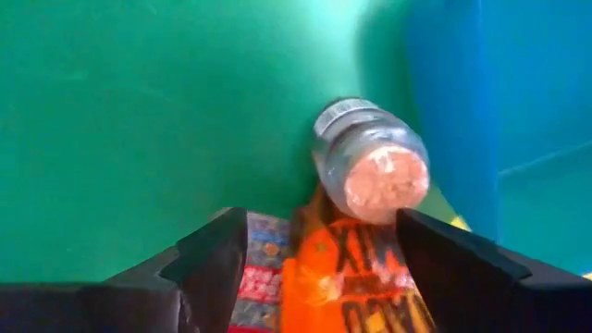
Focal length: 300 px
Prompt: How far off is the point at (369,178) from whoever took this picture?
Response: around 99 millimeters

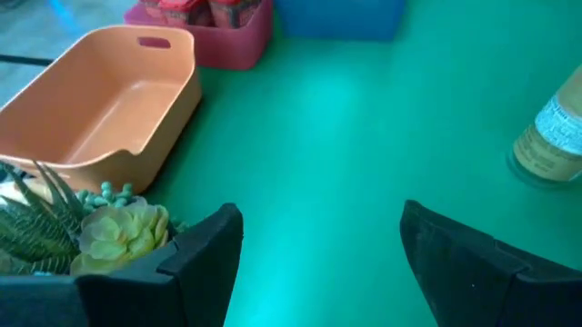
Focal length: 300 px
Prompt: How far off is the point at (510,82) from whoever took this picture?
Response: around 364 millimeters

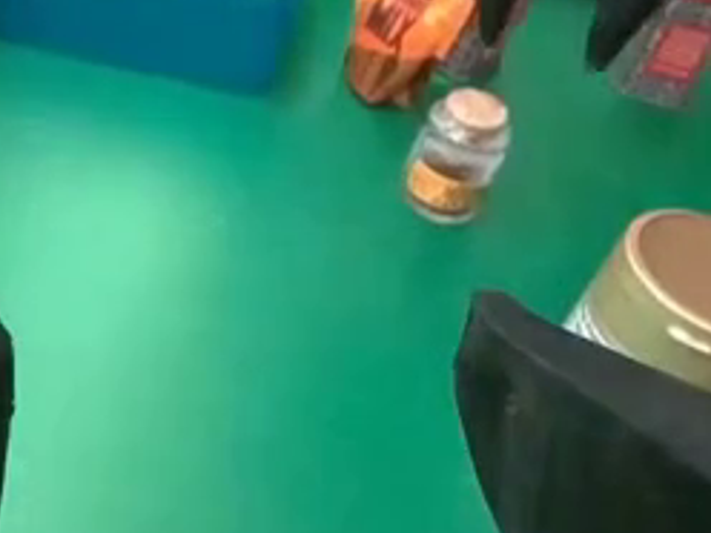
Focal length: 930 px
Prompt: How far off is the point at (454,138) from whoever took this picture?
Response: around 468 millimeters

